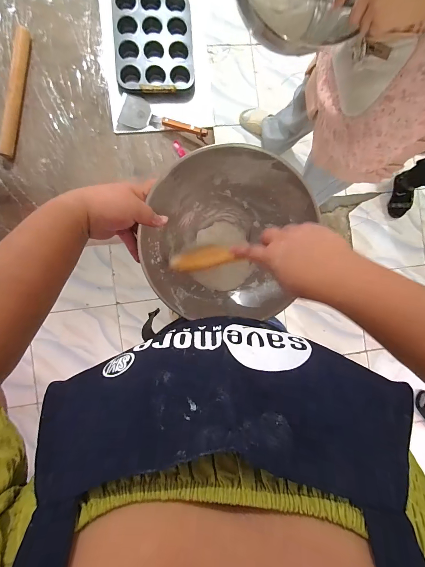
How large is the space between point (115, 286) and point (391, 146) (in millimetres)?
1104

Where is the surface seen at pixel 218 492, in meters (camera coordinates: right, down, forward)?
(0.003, 0.112, 0.145)

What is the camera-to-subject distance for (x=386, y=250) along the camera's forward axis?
1.37 meters

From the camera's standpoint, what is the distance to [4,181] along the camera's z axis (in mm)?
635

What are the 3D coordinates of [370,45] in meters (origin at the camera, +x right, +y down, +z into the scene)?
(0.283, -0.426, 0.484)

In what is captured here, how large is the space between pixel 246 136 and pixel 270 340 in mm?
1319

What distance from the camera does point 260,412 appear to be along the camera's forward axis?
17.0 centimetres

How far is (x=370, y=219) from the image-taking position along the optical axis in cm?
135.6

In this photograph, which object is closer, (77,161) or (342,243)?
(342,243)

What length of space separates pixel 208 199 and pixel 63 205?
21.5cm

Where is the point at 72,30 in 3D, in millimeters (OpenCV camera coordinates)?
(-335, -607, 647)

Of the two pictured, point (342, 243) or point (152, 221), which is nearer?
point (342, 243)

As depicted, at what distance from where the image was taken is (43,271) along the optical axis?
0.28 m

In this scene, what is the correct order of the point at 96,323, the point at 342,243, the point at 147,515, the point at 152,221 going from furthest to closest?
the point at 96,323
the point at 152,221
the point at 342,243
the point at 147,515

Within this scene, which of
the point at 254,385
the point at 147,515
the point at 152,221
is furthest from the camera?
the point at 152,221

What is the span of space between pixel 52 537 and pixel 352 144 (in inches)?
31.29

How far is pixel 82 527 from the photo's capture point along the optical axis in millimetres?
135

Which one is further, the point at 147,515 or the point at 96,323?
the point at 96,323

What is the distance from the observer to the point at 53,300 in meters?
0.31

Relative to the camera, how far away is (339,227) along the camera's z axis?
4.346 ft

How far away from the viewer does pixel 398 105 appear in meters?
0.52

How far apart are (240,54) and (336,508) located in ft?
5.61

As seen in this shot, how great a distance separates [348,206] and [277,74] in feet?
2.40
